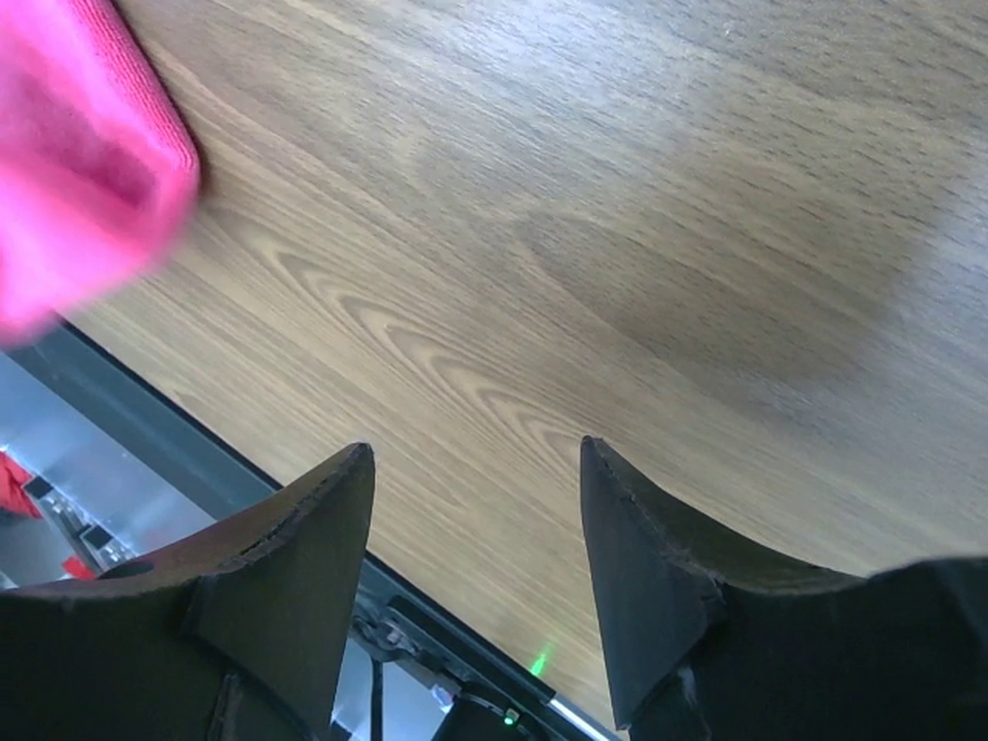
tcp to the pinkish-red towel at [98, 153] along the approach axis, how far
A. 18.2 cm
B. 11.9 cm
B.
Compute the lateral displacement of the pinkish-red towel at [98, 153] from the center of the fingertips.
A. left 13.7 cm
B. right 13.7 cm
A.
